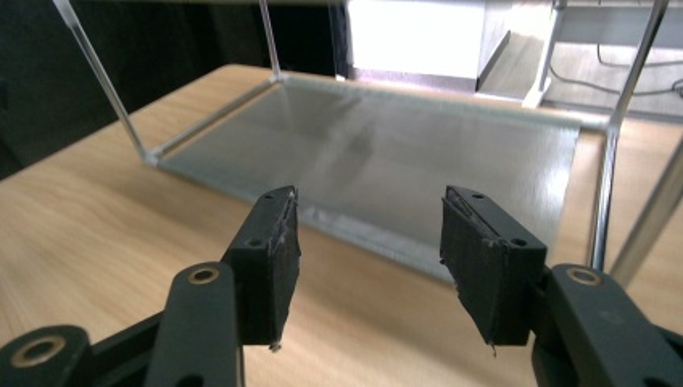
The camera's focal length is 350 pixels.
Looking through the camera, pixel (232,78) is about 625 millimetres away.
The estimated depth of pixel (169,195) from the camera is 387 millimetres.
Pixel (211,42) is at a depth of 1438 millimetres.
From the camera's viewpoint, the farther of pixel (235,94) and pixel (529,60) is pixel (529,60).
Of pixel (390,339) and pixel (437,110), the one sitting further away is pixel (437,110).
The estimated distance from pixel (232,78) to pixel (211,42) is 973 millimetres.
